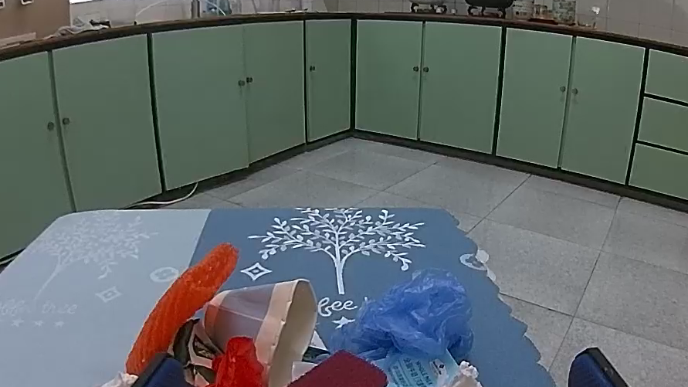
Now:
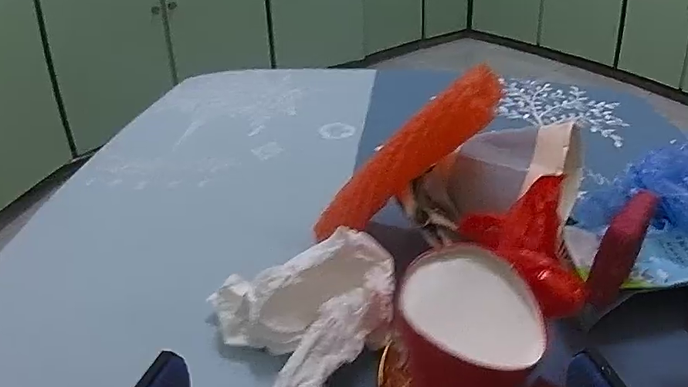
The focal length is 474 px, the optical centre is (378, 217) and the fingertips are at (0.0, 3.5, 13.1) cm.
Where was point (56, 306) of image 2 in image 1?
out of view
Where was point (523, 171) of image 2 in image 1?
[260, 322]
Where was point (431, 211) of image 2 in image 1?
[195, 353]
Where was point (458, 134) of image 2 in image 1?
[191, 307]
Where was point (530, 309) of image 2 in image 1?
out of view
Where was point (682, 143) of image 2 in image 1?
[412, 281]
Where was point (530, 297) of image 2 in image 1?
out of view
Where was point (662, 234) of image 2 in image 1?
[388, 360]
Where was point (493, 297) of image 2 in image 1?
out of view
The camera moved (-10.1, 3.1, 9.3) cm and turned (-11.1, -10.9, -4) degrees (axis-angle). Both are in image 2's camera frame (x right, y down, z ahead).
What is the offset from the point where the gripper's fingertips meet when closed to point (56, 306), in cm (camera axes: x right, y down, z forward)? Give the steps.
In image 1: out of view, so can't triangulate
Depth by eye ≈ 24.3 cm
Right of the camera ≈ -20.1 cm
Down from the camera ≈ 5.5 cm
From the fingertips = (right, down, depth) - fingertips = (-20.1, 5.5, 24.3) - (0.0, 3.5, 13.1) = (-20.1, 2.0, 11.2) cm
Would the fingertips close on that exact spot? no
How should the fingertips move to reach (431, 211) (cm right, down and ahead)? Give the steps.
In image 1: (195, 353)
Lens distortion: too large to triangulate
Depth by eye ≈ 25.2 cm
Right of the camera = (x - centre x) × depth / focal length = (431 - 378) × 25.2 / 474 = 2.8 cm
Down from the camera = (y - centre y) × depth / focal length = (211 - 217) × 25.2 / 474 = -0.3 cm
From the fingertips = (right, down, depth) - fingertips = (2.8, -0.3, 25.2) - (0.0, 3.5, 13.1) = (2.8, -3.8, 12.1) cm
Would the fingertips close on that exact spot? no
